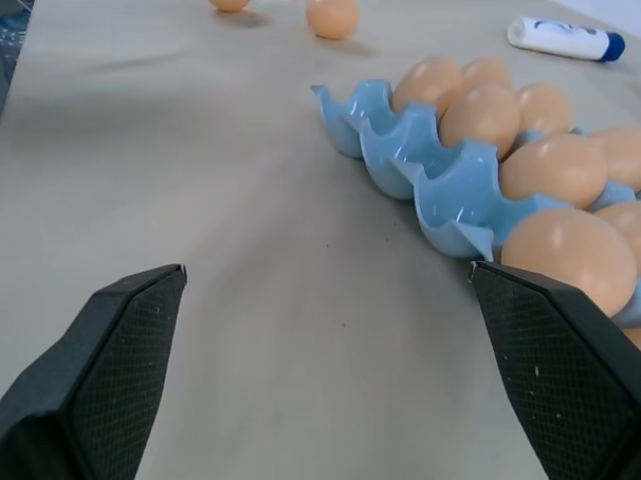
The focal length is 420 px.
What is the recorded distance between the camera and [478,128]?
0.742 feet

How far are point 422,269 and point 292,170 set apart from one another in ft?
0.300

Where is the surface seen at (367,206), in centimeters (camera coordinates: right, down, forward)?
(2.5, -1.8, 22.4)

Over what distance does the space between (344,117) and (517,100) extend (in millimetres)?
113

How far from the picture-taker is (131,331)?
0.231 feet

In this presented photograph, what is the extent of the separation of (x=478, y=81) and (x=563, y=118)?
0.058 m

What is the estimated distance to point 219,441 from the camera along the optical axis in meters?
0.123

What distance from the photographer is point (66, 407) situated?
0.173ft

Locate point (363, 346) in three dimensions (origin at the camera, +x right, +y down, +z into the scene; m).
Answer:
(0.016, 0.040, 0.159)

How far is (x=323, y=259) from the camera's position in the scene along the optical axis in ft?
0.618

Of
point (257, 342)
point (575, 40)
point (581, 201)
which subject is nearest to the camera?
point (257, 342)

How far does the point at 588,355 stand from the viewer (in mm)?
63

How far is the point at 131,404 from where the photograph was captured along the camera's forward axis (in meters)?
0.069

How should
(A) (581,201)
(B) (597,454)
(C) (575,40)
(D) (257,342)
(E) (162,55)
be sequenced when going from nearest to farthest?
(B) (597,454), (D) (257,342), (A) (581,201), (E) (162,55), (C) (575,40)

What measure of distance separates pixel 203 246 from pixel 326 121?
0.373 ft

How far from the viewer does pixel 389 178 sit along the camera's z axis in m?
0.210

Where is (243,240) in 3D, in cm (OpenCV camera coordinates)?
(-3.5, 0.0, 18.9)

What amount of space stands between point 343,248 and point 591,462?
0.459ft

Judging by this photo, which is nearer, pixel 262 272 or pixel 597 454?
pixel 597 454

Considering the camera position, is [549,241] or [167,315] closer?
[167,315]

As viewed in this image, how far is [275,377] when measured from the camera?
0.144 meters

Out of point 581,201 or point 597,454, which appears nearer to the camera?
point 597,454
